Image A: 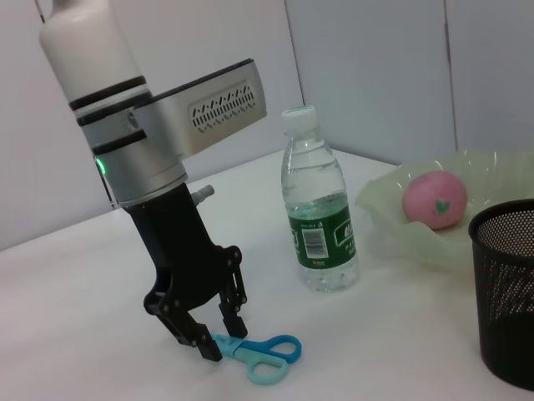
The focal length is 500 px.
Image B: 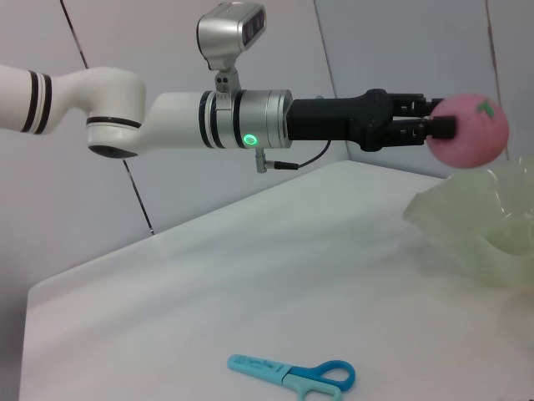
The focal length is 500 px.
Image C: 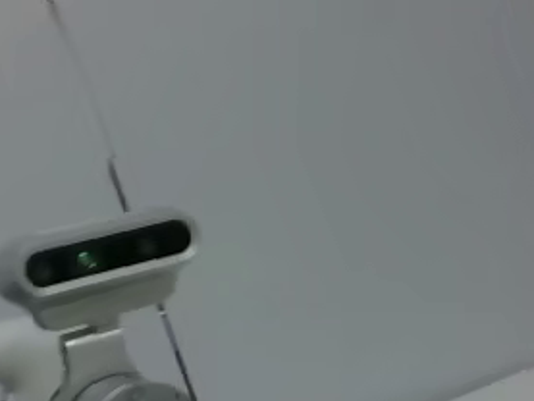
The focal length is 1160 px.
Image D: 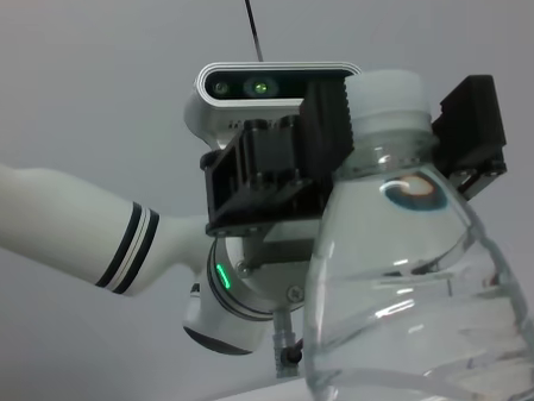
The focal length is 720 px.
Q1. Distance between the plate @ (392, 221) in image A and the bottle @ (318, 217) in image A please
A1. 11.8 centimeters

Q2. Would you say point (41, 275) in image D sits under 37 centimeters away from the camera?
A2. No

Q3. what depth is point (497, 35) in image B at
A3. 57.2 centimeters

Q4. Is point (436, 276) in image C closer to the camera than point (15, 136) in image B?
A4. No

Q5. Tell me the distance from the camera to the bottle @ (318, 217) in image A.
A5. 46.2 centimeters

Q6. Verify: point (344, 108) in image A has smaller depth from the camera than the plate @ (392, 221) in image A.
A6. No

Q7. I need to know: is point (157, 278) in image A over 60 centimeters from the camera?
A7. No

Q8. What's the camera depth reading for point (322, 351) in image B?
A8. 43.7 centimeters

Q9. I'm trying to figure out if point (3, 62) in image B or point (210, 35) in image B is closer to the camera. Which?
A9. Point (210, 35) in image B

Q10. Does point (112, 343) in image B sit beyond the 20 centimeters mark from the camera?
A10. Yes

